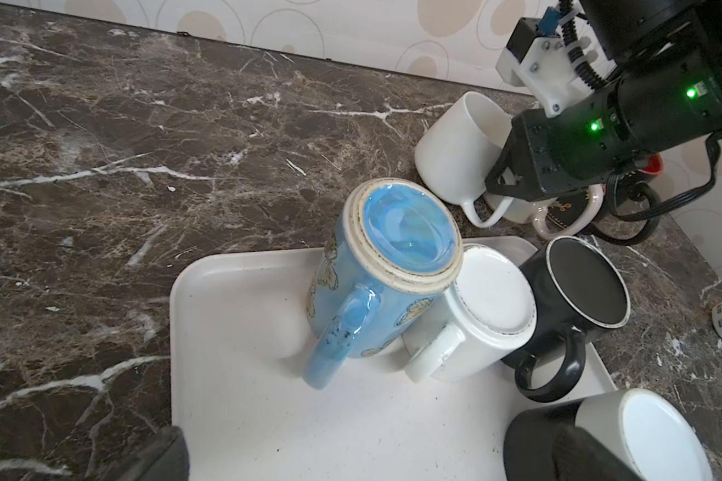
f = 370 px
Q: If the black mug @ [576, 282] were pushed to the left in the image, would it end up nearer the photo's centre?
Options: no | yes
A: yes
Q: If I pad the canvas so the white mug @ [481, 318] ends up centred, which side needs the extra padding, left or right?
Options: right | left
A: right
